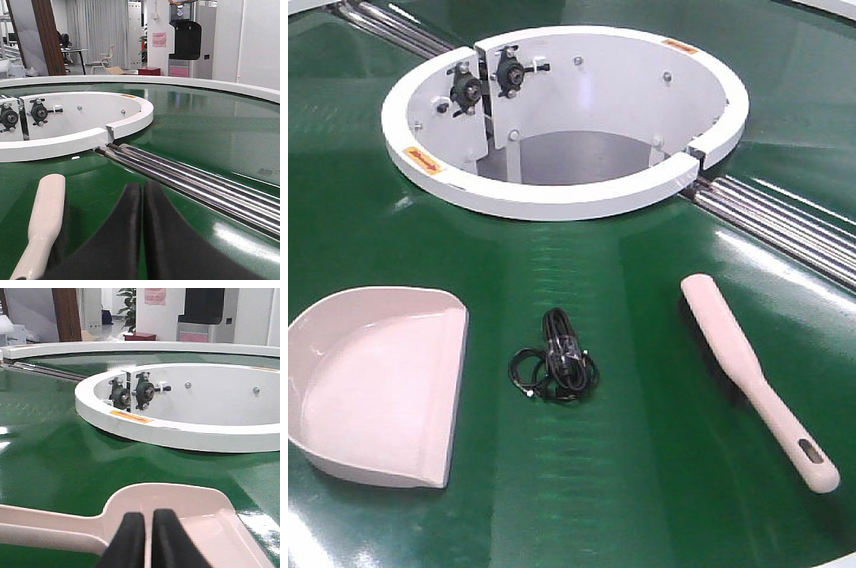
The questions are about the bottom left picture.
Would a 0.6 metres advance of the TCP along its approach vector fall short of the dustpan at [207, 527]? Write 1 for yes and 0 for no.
0
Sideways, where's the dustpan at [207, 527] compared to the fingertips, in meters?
0.071 metres to the right
